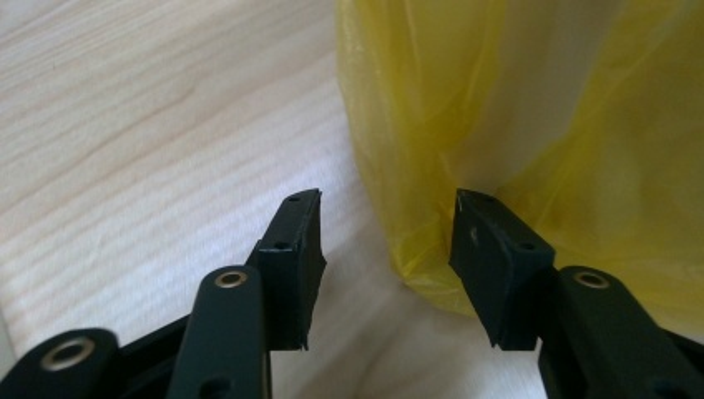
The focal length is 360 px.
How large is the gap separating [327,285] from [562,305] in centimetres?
6.8

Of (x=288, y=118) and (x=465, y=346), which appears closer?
(x=465, y=346)

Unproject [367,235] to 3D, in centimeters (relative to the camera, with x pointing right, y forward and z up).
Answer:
(0.5, 11.9, -1.1)

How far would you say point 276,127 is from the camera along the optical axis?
13.9 centimetres

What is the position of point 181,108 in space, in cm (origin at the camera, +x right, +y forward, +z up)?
(-6.8, 14.2, 3.6)

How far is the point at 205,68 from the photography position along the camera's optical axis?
15.1 cm

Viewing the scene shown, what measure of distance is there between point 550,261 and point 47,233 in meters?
0.150

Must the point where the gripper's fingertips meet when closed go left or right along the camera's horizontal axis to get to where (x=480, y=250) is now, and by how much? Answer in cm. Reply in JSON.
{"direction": "right", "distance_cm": 2.0}

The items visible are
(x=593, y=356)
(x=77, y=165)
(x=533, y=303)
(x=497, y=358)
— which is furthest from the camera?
(x=77, y=165)

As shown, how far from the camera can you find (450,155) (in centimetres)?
10.9

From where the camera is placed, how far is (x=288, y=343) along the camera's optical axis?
7.7 cm

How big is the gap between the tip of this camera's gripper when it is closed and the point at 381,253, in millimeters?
10

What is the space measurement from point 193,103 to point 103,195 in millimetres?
47

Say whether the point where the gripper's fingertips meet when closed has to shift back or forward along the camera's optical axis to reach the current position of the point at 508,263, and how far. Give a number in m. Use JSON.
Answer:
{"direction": "back", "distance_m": 0.042}

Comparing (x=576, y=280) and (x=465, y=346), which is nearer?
(x=576, y=280)

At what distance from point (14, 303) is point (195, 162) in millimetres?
69

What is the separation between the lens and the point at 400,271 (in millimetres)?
111

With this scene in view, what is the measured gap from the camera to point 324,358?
4.17 inches

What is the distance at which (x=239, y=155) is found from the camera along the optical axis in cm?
13.4

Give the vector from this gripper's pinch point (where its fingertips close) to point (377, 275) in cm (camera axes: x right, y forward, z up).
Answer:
(-0.2, 0.3, -1.7)

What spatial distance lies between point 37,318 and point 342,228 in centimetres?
9.7

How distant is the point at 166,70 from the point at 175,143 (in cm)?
3.8

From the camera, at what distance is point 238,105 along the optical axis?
14.4 centimetres

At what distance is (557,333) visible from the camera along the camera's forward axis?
6.6 centimetres

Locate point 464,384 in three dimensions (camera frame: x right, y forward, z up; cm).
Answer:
(3.2, 10.4, -5.3)

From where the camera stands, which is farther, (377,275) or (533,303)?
(377,275)

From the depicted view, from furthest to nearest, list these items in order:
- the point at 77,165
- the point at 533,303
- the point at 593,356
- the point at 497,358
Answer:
the point at 77,165 → the point at 497,358 → the point at 533,303 → the point at 593,356
